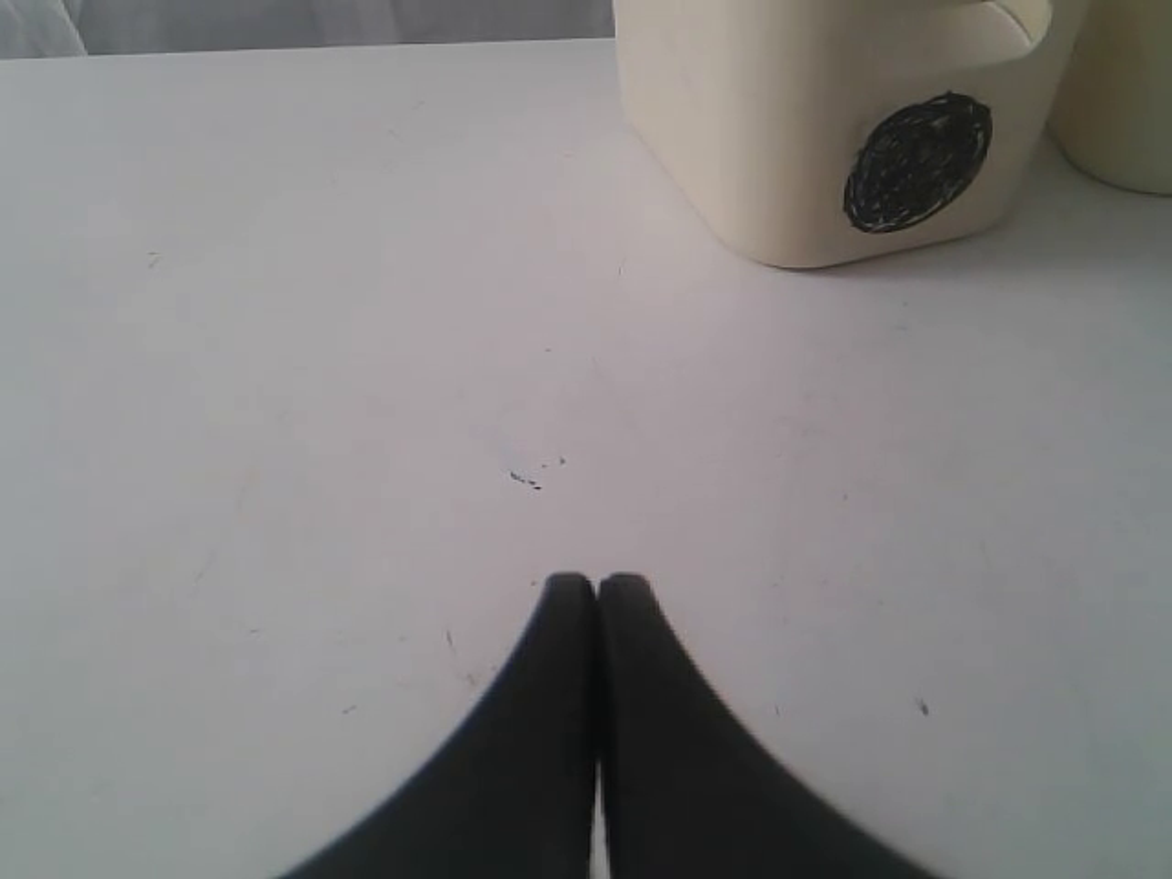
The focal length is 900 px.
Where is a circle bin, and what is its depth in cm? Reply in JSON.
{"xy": [843, 129], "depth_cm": 36.7}
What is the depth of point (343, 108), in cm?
62.0
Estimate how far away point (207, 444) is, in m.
0.354
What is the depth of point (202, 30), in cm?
76.2
